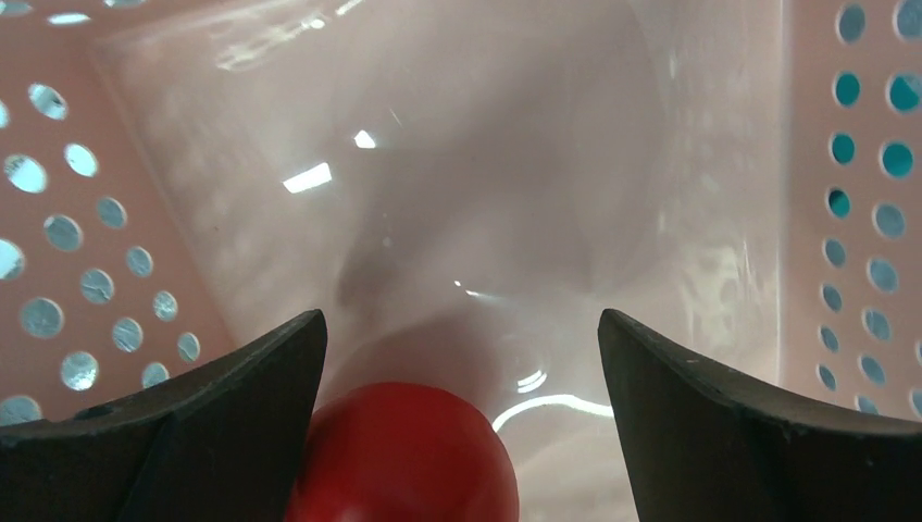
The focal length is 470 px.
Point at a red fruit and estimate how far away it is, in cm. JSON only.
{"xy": [402, 451], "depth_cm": 12.4}
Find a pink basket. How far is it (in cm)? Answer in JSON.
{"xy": [109, 271], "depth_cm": 12.1}
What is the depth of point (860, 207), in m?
0.115
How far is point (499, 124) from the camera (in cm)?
13.6
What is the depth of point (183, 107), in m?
0.133
